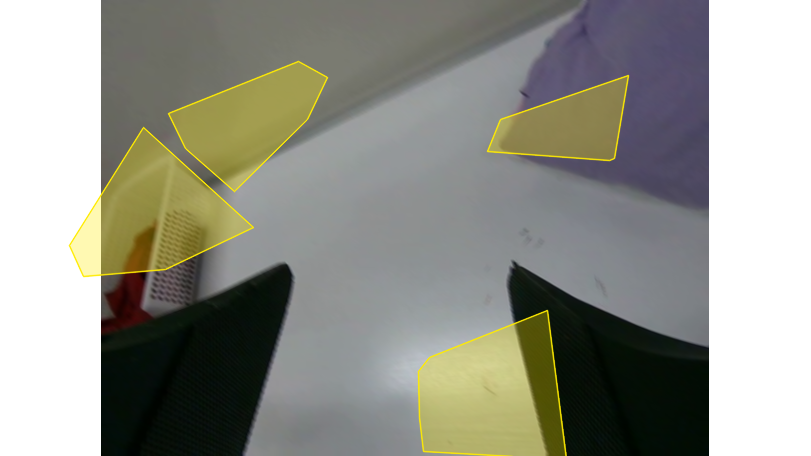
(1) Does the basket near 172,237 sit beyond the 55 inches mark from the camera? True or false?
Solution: False
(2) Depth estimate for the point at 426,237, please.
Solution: 19.7 inches
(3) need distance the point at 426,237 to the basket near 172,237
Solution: 19.9 inches
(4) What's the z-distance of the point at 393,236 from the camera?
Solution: 20.8 inches
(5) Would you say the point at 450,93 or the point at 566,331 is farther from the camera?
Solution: The point at 450,93
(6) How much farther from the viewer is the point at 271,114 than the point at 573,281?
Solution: 11.6 inches
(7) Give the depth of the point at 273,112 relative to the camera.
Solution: 26.7 inches
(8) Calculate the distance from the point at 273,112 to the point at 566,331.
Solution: 27.4 inches
